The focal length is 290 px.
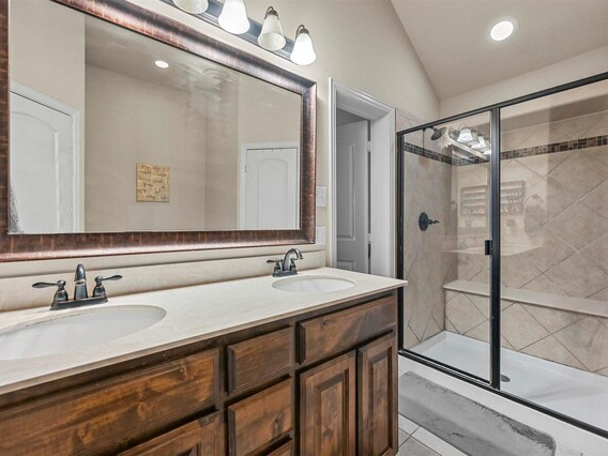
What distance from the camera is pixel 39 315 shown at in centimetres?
82

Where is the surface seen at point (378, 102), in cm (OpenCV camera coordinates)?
(53, -91, 215)

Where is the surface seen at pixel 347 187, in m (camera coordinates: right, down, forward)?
(0.35, -0.33, 2.46)

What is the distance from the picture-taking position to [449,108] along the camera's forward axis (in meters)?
2.84

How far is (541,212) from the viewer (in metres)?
2.44

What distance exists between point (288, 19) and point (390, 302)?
1.56m

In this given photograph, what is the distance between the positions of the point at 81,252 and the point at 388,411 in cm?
139

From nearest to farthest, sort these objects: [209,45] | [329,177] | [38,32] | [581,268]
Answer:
[38,32], [209,45], [329,177], [581,268]

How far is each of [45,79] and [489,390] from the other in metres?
2.68

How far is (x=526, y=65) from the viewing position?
236 cm

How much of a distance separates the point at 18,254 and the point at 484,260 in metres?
2.88

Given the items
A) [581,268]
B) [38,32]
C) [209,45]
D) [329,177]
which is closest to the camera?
[38,32]

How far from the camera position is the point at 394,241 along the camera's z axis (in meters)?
2.32

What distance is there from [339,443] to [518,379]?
1.75 meters

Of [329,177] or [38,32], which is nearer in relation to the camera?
[38,32]

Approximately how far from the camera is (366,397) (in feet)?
3.90

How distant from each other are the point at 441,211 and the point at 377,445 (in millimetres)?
1917

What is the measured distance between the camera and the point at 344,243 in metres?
2.46

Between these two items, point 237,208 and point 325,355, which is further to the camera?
point 237,208

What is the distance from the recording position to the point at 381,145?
2.30 meters

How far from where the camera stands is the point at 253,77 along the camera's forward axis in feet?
4.86

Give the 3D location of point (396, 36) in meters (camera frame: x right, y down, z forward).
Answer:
(0.72, -1.49, 2.33)

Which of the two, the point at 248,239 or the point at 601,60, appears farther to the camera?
the point at 601,60
